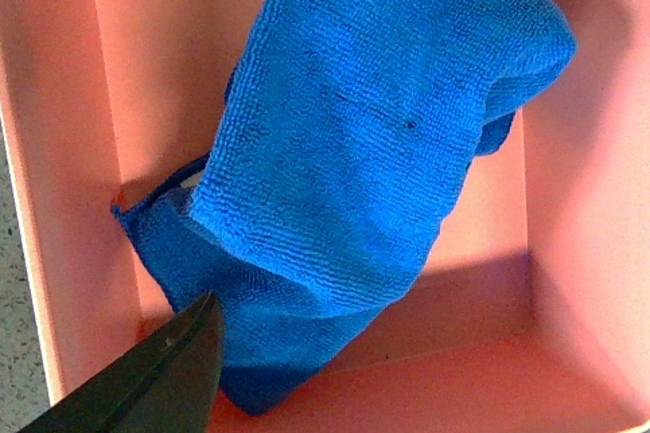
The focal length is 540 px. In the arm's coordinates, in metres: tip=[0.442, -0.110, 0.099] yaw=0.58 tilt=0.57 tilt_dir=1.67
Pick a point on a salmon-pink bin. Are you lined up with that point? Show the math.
Salmon-pink bin: pixel (595, 156)
Going straight down, the gripper lands at: (330, 241)
Gap right in the image ≈ 0.132 m
Gap up in the image ≈ 0.037 m
Image right, in the arm's axes = (cos(yaw), sin(yaw)) = (cos(0.58), sin(0.58)) = (0.836, 0.548)
Image up, in the arm's axes = (-sin(yaw), cos(yaw)) = (-0.548, 0.836)
Move = gap right · image right + gap up · image up = 0.132 · (0.836, 0.548) + 0.037 · (-0.548, 0.836) = (0.090, 0.103) m
New position = tip + move = (0.442, -0.110) + (0.090, 0.103) = (0.532, -0.007) m
Length of the move = √(0.090² + 0.103²) = 0.137 m
Lined up (within 0.02 m)? 0.137 ≥ 0.02, so no
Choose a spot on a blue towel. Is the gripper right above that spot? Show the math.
Blue towel: pixel (366, 156)
Going straight down, the gripper lands at: (330, 241)
Gap right in the image ≈ 0.013 m
Gap up in the image ≈ 0.033 m
Image right, in the arm's axes = (cos(yaw), sin(yaw)) = (cos(0.58), sin(0.58)) = (0.836, 0.548)
Image up, in the arm's axes = (-sin(yaw), cos(yaw)) = (-0.548, 0.836)
Move = gap right · image right + gap up · image up = 0.013 · (0.836, 0.548) + 0.033 · (-0.548, 0.836) = (-0.007, 0.035) m
New position = tip + move = (0.442, -0.110) + (-0.007, 0.035) = (0.435, -0.075) m
Length of the move = √((-0.007)² + 0.035²) = 0.036 m
Lined up (within 0.02 m)? 0.036 ≥ 0.02, so no
